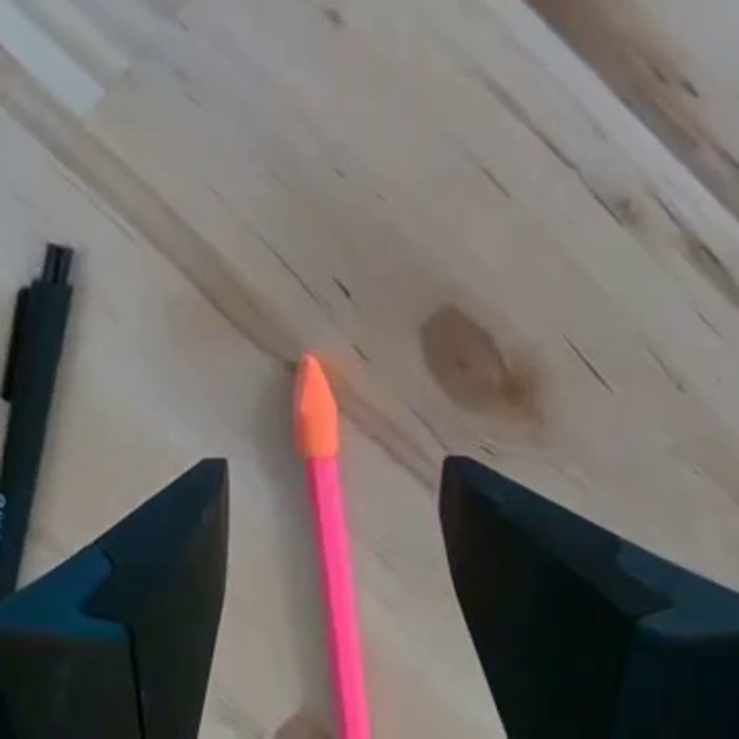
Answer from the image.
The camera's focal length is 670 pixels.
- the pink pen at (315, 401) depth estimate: 16.1 centimetres
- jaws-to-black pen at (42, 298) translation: Left: 6.9 centimetres, then up: 1.5 centimetres, then forward: 6.4 centimetres
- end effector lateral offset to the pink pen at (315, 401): Left: 0.2 centimetres
